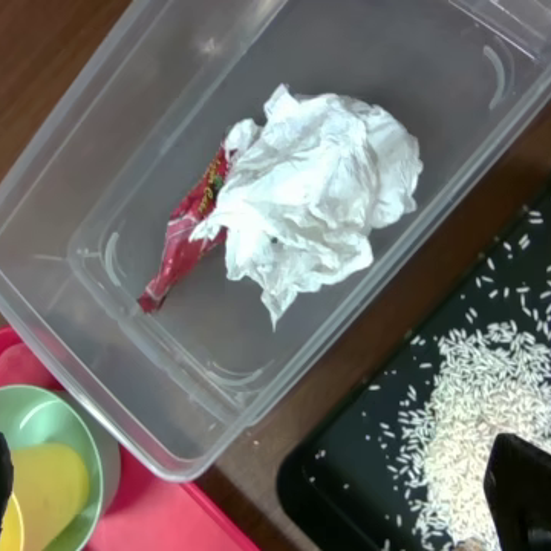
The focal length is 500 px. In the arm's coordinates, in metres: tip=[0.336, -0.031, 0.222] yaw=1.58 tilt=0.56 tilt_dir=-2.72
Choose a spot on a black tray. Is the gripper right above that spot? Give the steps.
Black tray: at (342, 499)
Where the gripper would land: (338, 357)
Gap right in the image ≈ 0.001 m
Gap up in the image ≈ -0.089 m
Image right, in the arm's axes = (cos(yaw), sin(yaw)) = (cos(1.58), sin(1.58)) = (-0.009, 1.000)
Image up, in the arm's axes = (-sin(yaw), cos(yaw)) = (-1.000, -0.009)
Move = gap right × image right + gap up × image up = 0.001 × (-0.009, 1.000) + (-0.089) × (-1.000, -0.009) = (0.089, 0.002) m
Goal = tip + move = (0.336, -0.031) + (0.089, 0.002) = (0.425, -0.029) m
Distance to move = √(0.089² + 0.002²) = 0.089 m
Lined up (within 0.02 m)? 0.089 ≥ 0.02, so no
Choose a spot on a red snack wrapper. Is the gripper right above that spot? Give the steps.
Red snack wrapper: at (185, 251)
Where the gripper would land: (338, 357)
Gap right in the image ≈ -0.097 m
Gap up in the image ≈ 0.069 m
Image right, in the arm's axes = (cos(yaw), sin(yaw)) = (cos(1.58), sin(1.58)) = (-0.009, 1.000)
Image up, in the arm's axes = (-sin(yaw), cos(yaw)) = (-1.000, -0.009)
Move = gap right × image right + gap up × image up = -0.097 × (-0.009, 1.000) + 0.069 × (-1.000, -0.009) = (-0.068, -0.098) m
Goal = tip + move = (0.336, -0.031) + (-0.068, -0.098) = (0.268, -0.129) m
Distance to move = √((-0.068)² + (-0.098)²) = 0.119 m
Lined up (within 0.02 m)? 0.119 ≥ 0.02, so no
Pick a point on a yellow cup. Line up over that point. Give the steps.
Yellow cup: at (49, 496)
Where the gripper would land: (338, 357)
Gap right in the image ≈ -0.168 m
Gap up in the image ≈ -0.082 m
Image right, in the arm's axes = (cos(yaw), sin(yaw)) = (cos(1.58), sin(1.58)) = (-0.009, 1.000)
Image up, in the arm's axes = (-sin(yaw), cos(yaw)) = (-1.000, -0.009)
Move = gap right × image right + gap up × image up = -0.168 × (-0.009, 1.000) + (-0.082) × (-1.000, -0.009) = (0.084, -0.167) m
Goal = tip + move = (0.336, -0.031) + (0.084, -0.167) = (0.420, -0.198) m
Distance to move = √(0.084² + (-0.167)²) = 0.187 m
Lined up before the move (within 0.02 m)? 0.187 ≥ 0.02, so no
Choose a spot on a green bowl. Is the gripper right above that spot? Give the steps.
Green bowl: at (23, 410)
Where the gripper would land: (338, 357)
Gap right in the image ≈ -0.212 m
Gap up in the image ≈ -0.039 m
Image right, in the arm's axes = (cos(yaw), sin(yaw)) = (cos(1.58), sin(1.58)) = (-0.009, 1.000)
Image up, in the arm's axes = (-sin(yaw), cos(yaw)) = (-1.000, -0.009)
Move = gap right × image right + gap up × image up = -0.212 × (-0.009, 1.000) + (-0.039) × (-1.000, -0.009) = (0.041, -0.212) m
Goal = tip + move = (0.336, -0.031) + (0.041, -0.212) = (0.377, -0.243) m
Distance to move = √(0.041² + (-0.212)²) = 0.216 m
Lined up (within 0.02 m)? 0.216 ≥ 0.02, so no
